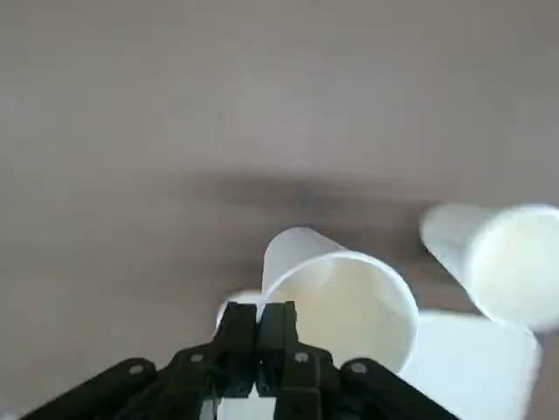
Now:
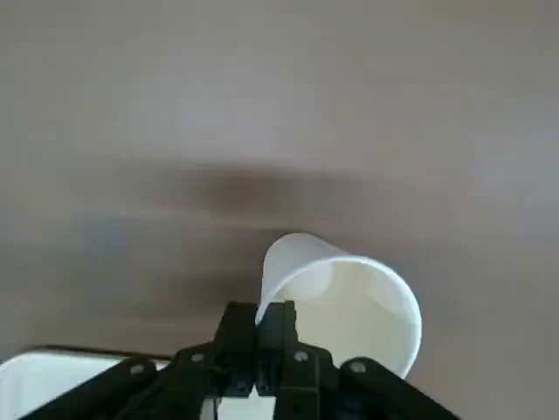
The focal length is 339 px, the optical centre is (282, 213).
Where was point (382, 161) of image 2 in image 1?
[525, 123]
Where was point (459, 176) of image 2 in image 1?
out of view
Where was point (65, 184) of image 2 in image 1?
[273, 155]
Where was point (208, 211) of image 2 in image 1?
[380, 172]
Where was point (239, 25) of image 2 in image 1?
[407, 21]
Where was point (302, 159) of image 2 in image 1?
[457, 126]
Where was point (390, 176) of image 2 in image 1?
[532, 135]
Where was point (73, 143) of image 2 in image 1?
[280, 123]
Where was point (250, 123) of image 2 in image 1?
[415, 99]
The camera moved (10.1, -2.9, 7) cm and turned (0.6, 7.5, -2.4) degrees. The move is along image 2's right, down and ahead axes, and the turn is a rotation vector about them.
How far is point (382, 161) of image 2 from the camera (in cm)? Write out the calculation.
In image 1: (525, 123)
Lens distortion: small
Without the rotation = (525, 123) rotated by (-0.6, -7.5, 2.4) degrees = (466, 142)
Disparity in x = 466 - 382 = 84 px
Pixels from centre = 466 - 282 = 184 px
Depth = (focal length * move right - pixels from centre * move ahead) / disparity = (339 * 10.1 - 184 * 7) / 84 = (3423.9 - 1288) / 84 = 2135.9 / 84 = 25.4 cm
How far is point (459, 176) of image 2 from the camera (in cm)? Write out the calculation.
In image 1: out of view, so can't triangulate
Depth: about 25.7 cm
